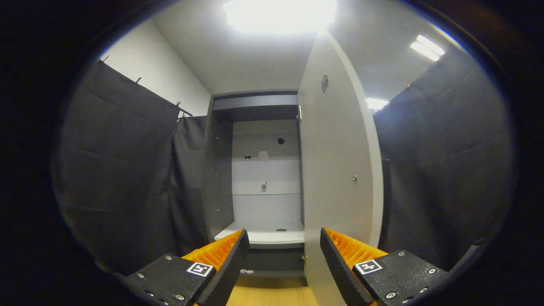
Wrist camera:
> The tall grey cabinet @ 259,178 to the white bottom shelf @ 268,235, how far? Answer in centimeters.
33.2
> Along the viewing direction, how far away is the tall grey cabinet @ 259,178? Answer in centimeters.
75.0
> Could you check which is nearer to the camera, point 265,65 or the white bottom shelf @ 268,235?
white bottom shelf @ 268,235
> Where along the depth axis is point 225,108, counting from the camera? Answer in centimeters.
57.5
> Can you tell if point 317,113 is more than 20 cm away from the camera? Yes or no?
Yes
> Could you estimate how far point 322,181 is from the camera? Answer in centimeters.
27.2
